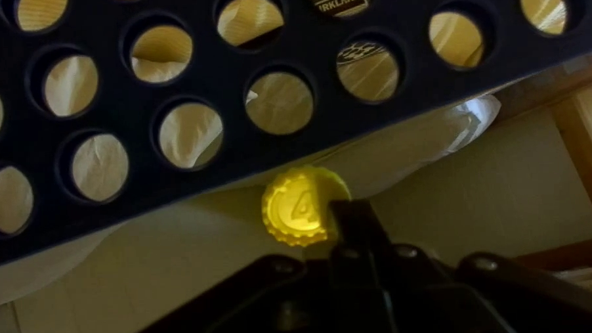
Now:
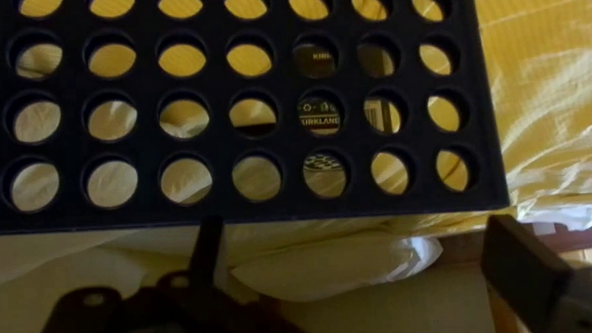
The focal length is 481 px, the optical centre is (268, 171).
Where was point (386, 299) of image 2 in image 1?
[452, 170]
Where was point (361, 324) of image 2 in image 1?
[433, 202]
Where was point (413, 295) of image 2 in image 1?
[479, 159]
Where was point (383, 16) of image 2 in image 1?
out of view
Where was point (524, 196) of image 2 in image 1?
hidden
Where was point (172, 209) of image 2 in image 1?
[184, 177]
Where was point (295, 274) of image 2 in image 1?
[354, 173]
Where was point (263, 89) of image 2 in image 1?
out of view
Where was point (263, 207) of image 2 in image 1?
[300, 139]
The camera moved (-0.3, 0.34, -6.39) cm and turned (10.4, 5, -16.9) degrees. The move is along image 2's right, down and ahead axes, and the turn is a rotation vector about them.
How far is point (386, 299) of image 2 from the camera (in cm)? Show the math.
Same point in image 1: (452, 170)
Lens distortion: small
Without the rotation = (452, 170) rotated by (-10.4, -5, 16.9) degrees = (389, 304)
Shift in y = 304 - 299 = 5 px, too small to triangulate
Estimated depth ≈ 182.9 cm
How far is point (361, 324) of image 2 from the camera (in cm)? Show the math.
Same point in image 1: (433, 202)
Lens distortion: small
Without the rotation = (433, 202) rotated by (-10.4, -5, 16.9) degrees = (364, 330)
Shift in y = 330 - 324 = 6 px, too small to triangulate
Estimated depth ≈ 184.4 cm
